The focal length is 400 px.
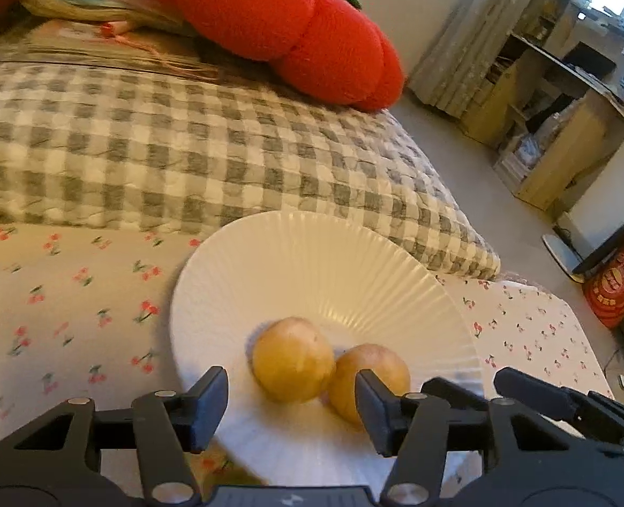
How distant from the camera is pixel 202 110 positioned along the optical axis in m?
0.31

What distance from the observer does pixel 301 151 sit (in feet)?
1.08

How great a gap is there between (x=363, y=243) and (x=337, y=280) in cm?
3.8

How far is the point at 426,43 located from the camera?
206.3 centimetres

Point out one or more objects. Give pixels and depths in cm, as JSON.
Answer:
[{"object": "white plate", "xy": [330, 267], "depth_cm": 29.3}]

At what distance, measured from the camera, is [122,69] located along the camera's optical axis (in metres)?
0.32

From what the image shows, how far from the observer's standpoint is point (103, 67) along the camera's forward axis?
30.5cm

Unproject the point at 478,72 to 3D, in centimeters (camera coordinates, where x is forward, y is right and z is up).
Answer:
(195.4, 94.2, 103.2)

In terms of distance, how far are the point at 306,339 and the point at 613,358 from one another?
1.49m

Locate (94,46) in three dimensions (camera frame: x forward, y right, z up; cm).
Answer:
(31.7, -21.2, 21.2)

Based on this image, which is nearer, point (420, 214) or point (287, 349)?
point (287, 349)

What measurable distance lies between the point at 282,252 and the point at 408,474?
222mm

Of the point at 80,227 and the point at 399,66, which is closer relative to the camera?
the point at 80,227

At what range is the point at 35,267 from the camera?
22.1 centimetres

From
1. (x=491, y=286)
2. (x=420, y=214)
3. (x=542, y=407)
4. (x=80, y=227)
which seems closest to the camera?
(x=542, y=407)

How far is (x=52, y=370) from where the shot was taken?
0.19 meters

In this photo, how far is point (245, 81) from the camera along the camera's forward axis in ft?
1.25

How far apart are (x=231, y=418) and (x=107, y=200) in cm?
17.6
